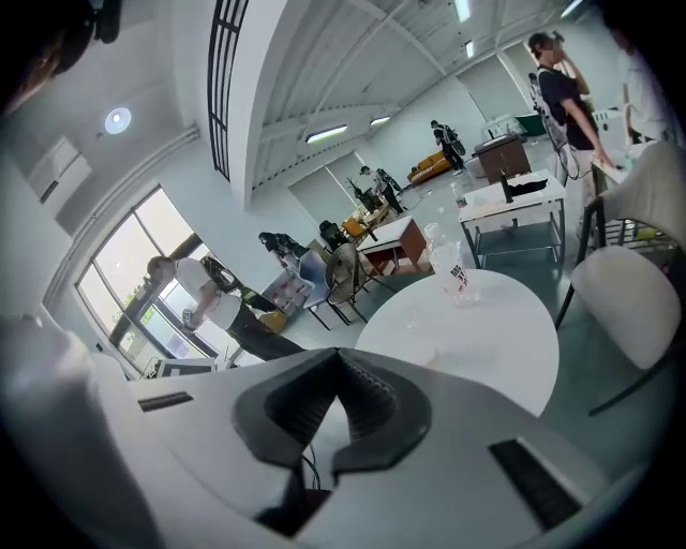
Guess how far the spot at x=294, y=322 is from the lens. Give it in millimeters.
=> 2859 mm
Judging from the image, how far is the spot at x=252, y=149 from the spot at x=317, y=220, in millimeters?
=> 2675 mm
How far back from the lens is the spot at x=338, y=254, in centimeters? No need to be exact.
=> 166 cm
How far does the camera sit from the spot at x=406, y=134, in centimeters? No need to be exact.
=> 435 cm
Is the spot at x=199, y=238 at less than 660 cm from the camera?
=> Yes
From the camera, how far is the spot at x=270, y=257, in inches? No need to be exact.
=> 143 in
